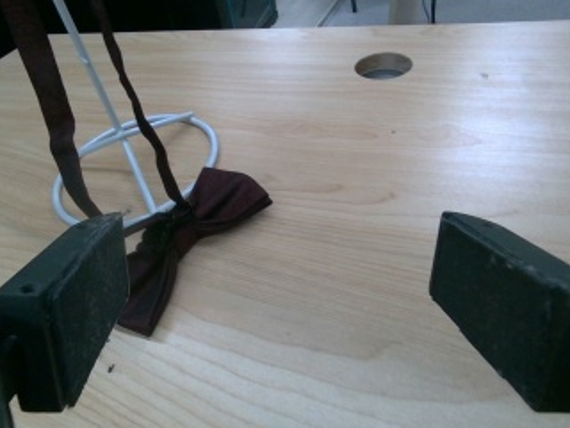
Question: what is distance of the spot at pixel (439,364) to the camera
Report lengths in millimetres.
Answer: ~176 mm

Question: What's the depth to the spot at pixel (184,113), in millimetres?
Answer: ~329 mm

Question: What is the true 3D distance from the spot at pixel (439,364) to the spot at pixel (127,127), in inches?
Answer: ~12.0 in

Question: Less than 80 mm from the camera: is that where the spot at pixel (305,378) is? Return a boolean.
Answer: false

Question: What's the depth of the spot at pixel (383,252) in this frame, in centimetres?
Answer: ~21.9 cm

